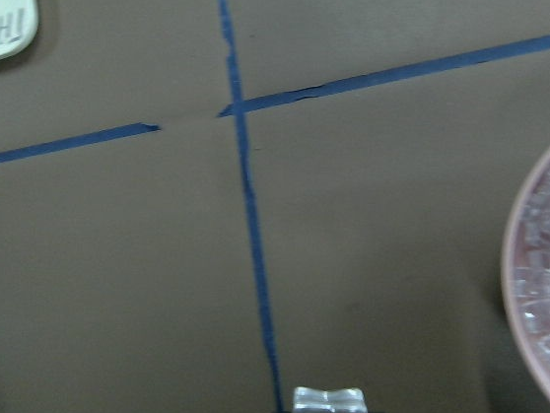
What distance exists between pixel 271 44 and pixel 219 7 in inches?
2.37

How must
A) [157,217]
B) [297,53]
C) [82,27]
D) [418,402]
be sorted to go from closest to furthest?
1. [418,402]
2. [297,53]
3. [157,217]
4. [82,27]

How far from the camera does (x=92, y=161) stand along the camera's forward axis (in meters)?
0.419

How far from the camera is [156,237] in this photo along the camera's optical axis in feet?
1.309

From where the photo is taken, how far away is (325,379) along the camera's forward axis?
1.163 ft

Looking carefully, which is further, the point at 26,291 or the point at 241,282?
the point at 26,291

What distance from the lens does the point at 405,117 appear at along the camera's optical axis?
0.345m

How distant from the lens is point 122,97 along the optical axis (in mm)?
413

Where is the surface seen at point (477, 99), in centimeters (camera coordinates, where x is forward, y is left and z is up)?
(33.1, -15.0, 8.0)

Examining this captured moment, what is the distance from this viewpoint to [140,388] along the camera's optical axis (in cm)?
39.8

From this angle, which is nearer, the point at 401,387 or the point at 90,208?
the point at 401,387

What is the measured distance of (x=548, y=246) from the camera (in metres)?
0.275

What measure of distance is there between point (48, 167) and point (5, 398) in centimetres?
22.0

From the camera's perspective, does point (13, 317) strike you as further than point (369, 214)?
Yes

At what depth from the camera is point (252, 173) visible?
1.237 feet

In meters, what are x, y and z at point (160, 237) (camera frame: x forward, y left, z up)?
(0.398, 0.099, -0.026)

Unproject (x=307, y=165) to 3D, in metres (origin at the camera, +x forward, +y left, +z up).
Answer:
(0.365, -0.026, 0.033)

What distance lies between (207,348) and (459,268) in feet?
0.690

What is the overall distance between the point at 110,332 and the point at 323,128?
0.256 meters

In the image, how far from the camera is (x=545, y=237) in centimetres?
27.4

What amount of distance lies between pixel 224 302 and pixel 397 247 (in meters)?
0.147

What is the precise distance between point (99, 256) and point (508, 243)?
33.2cm

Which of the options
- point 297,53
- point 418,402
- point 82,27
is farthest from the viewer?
point 82,27
